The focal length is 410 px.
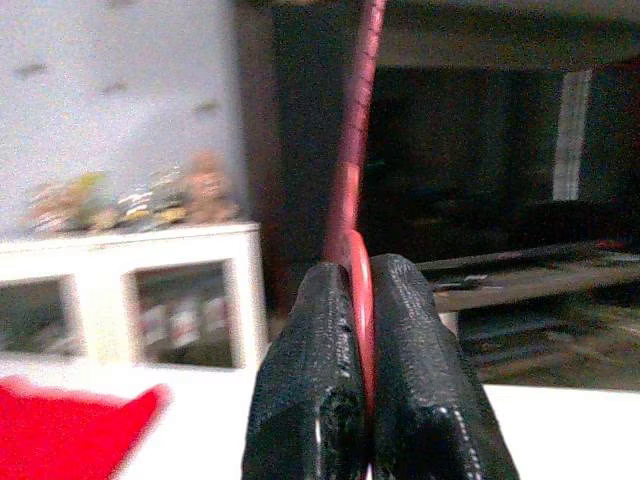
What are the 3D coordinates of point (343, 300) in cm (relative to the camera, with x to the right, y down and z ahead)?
(0.4, 1.2, 7.5)

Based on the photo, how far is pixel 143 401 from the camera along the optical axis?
514mm

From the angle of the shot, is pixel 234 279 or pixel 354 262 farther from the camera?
pixel 234 279

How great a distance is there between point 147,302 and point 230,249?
0.832 feet

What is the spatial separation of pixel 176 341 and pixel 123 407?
58.3 centimetres

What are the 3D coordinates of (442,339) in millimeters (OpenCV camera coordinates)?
(20, 16, 64)

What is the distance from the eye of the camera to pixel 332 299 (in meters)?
0.073

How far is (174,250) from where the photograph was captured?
991 millimetres

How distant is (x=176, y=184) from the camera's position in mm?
1277

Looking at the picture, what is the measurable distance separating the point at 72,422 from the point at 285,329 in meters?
0.532

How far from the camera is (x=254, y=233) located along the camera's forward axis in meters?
1.047

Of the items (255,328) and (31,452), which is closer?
(31,452)

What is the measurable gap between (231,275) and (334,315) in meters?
0.989

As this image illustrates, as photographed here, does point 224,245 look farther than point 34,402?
Yes

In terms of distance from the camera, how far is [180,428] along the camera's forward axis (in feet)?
1.534

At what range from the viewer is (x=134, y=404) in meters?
0.506

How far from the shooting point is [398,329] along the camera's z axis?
67 mm

